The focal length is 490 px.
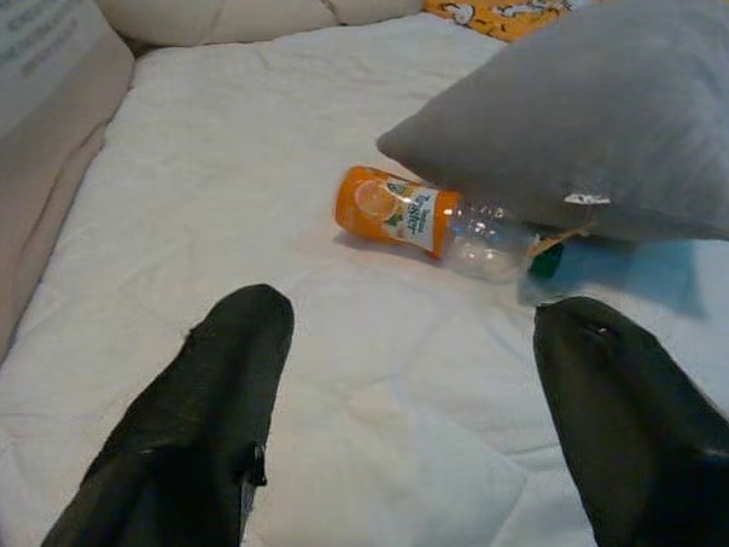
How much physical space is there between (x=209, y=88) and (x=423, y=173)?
516 millimetres

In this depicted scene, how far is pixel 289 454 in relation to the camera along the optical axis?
0.876 feet

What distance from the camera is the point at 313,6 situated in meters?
1.04

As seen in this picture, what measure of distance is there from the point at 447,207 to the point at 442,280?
0.06 metres

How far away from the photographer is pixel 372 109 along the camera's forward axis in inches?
26.28

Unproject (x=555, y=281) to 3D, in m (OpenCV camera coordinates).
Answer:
(0.141, 0.006, 0.362)

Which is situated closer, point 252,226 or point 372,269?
point 372,269

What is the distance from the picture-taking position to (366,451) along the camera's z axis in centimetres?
26.8

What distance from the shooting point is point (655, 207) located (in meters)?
0.30

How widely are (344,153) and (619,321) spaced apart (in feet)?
1.65

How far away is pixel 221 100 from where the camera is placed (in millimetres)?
731

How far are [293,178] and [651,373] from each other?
1.570 feet

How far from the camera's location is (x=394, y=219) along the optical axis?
380 mm

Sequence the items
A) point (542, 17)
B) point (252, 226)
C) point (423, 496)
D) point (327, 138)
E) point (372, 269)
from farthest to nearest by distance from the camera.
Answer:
point (542, 17), point (327, 138), point (252, 226), point (372, 269), point (423, 496)

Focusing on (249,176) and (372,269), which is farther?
(249,176)

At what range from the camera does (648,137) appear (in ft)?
1.02

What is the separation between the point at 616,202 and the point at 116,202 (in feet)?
1.50

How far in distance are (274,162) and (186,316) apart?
254 millimetres

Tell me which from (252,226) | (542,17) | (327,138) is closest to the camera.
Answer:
(252,226)

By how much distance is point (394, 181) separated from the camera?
389 mm

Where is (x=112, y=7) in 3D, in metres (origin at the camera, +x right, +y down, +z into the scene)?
(-0.457, -0.483, 0.901)

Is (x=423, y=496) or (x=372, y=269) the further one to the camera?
(x=372, y=269)

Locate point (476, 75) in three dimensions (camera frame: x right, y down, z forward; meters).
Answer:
(0.095, -0.169, 0.419)
